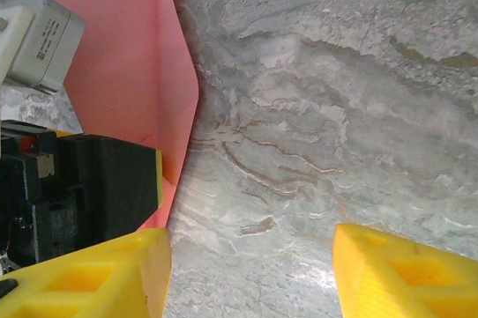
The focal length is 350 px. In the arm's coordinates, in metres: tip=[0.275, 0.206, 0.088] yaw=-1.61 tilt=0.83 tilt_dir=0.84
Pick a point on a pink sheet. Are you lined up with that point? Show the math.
Pink sheet: pixel (132, 81)
Spot straight below the gripper: (358, 198)
Error right in the picture: about -0.146 m
Error up in the picture: about 0.064 m
Picture right, in the arm's axes = (cos(yaw), sin(yaw)) = (cos(-1.61), sin(-1.61)) = (-0.039, -0.999)
Picture up, in the arm's axes = (-sin(yaw), cos(yaw)) = (0.999, -0.039)
Move = error right * picture right + error up * picture up = -0.146 * (-0.039, -0.999) + 0.064 * (0.999, -0.039) = (0.070, 0.143) m
Target = tip + move = (0.275, 0.206) + (0.070, 0.143) = (0.345, 0.349) m
Length of the move = sqrt(0.070^2 + 0.143^2) = 0.159 m
Lined up (within 0.02 m)? 0.159 >= 0.02, so no
